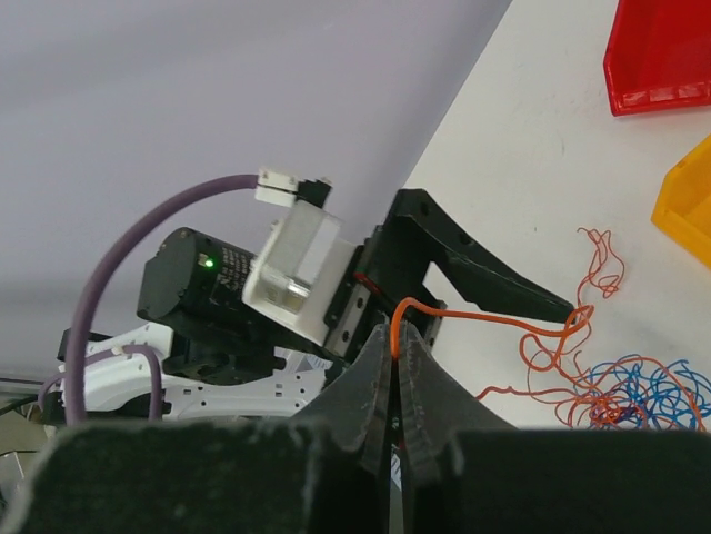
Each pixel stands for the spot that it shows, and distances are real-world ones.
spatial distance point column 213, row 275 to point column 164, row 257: 4.6 centimeters
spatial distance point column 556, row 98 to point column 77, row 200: 73.4 centimeters
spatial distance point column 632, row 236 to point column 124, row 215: 74.2 centimeters
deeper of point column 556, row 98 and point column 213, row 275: point column 556, row 98
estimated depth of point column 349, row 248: 26.6 centimeters
